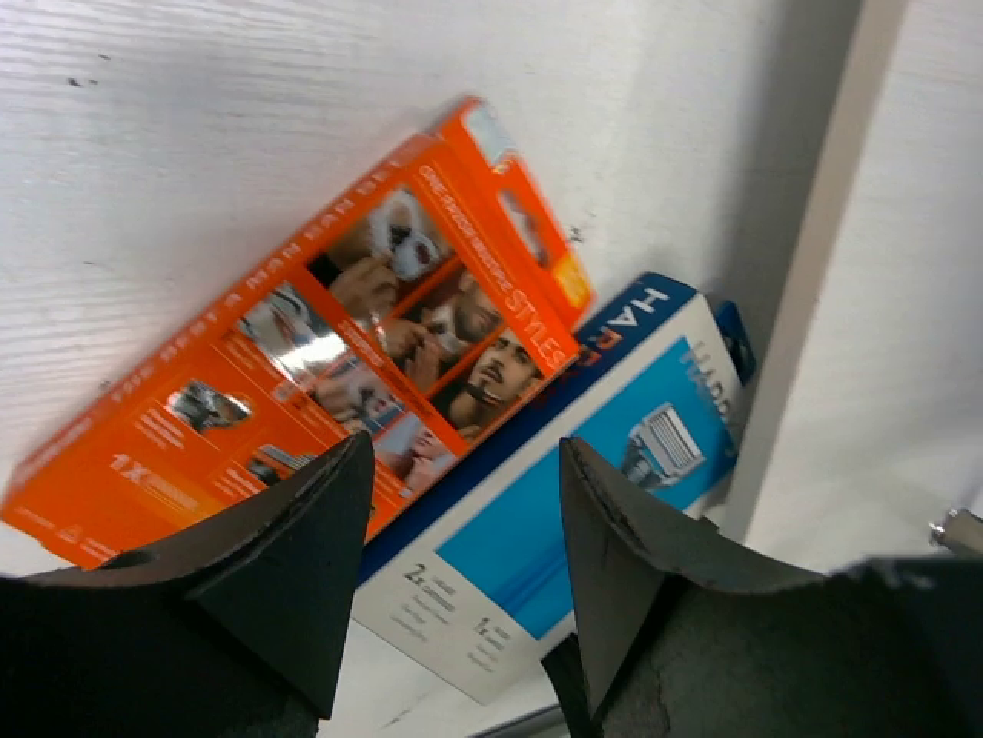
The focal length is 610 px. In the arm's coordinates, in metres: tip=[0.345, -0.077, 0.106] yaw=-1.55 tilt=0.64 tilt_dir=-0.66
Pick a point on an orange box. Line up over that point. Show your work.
Orange box: at (415, 314)
Where the gripper would land: (391, 354)
Gap right in the image ≈ 0.009 m
Gap up in the image ≈ 0.013 m
Image right, in the arm's axes = (cos(yaw), sin(yaw)) = (cos(-1.55), sin(-1.55)) = (0.021, -1.000)
Image up, in the arm's axes = (-sin(yaw), cos(yaw)) = (1.000, 0.021)
Move = gap right * image right + gap up * image up = 0.009 * (0.021, -1.000) + 0.013 * (1.000, 0.021) = (0.013, -0.009) m
Goal = tip + move = (0.345, -0.077) + (0.013, -0.009) = (0.358, -0.086) m
Length of the move = sqrt(0.013^2 + (-0.009)^2) = 0.016 m
Already lined up (within 0.02 m)? 0.016 < 0.02, so yes
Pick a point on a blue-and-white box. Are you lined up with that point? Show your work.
Blue-and-white box: at (466, 580)
Where the gripper would land: (391, 354)
Gap right in the image ≈ 0.025 m
Gap up in the image ≈ -0.103 m
Image right, in the arm's axes = (cos(yaw), sin(yaw)) = (cos(-1.55), sin(-1.55)) = (0.021, -1.000)
Image up, in the arm's axes = (-sin(yaw), cos(yaw)) = (1.000, 0.021)
Move = gap right * image right + gap up * image up = 0.025 * (0.021, -1.000) + (-0.103) * (1.000, 0.021) = (-0.102, -0.027) m
Goal = tip + move = (0.345, -0.077) + (-0.102, -0.027) = (0.243, -0.104) m
Length of the move = sqrt((-0.102)^2 + (-0.027)^2) = 0.106 m
Lined up (within 0.02 m)? 0.106 >= 0.02, so no
